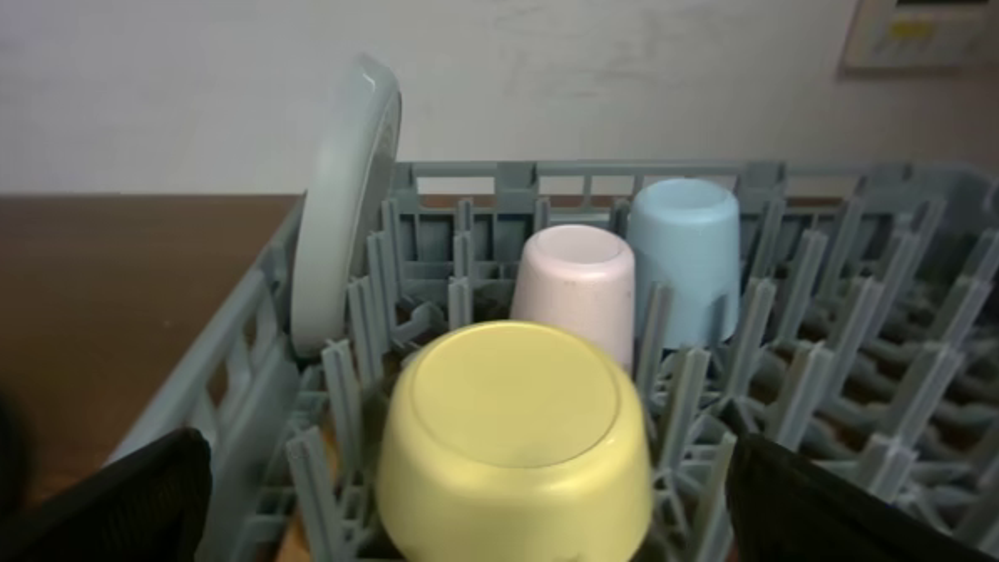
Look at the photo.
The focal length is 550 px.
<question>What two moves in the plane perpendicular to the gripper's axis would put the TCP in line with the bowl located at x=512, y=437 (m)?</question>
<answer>0.016 right, 0.064 down</answer>
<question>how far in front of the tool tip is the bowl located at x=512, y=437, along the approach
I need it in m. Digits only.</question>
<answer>0.074</answer>
